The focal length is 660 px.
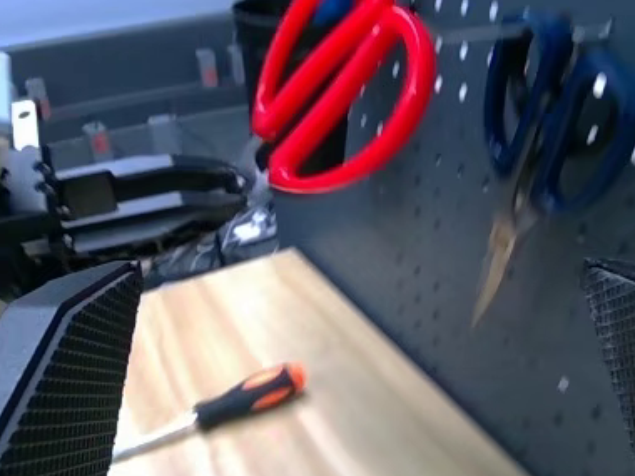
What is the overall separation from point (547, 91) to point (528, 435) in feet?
0.742

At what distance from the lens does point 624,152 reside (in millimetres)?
250

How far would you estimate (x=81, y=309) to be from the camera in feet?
0.257

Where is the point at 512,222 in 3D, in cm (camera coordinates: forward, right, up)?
(33.3, 9.7, 0.8)

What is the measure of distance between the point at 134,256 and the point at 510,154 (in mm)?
165

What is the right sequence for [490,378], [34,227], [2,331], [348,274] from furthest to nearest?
[348,274]
[490,378]
[34,227]
[2,331]

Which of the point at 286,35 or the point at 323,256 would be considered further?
the point at 323,256

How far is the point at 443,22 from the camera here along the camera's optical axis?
0.351 metres

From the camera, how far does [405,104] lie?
8.76 inches

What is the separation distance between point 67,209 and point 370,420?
305 mm

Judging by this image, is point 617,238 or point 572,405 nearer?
point 617,238

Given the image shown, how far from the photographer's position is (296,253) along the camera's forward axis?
70.4 centimetres

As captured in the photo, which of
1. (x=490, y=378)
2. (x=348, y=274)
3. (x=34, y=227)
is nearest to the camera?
(x=34, y=227)

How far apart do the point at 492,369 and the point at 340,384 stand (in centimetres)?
14.0

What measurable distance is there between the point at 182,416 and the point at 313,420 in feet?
0.329

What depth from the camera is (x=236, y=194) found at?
0.270 m

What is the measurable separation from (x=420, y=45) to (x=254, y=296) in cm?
45.1

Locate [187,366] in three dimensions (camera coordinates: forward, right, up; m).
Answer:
(0.552, -0.109, -0.108)

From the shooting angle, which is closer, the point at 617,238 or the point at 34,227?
the point at 34,227

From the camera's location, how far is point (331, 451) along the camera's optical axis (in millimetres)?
459

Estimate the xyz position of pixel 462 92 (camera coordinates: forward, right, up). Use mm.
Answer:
(353, 77, 78)

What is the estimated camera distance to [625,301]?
0.097 meters

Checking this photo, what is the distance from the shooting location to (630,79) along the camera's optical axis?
246mm
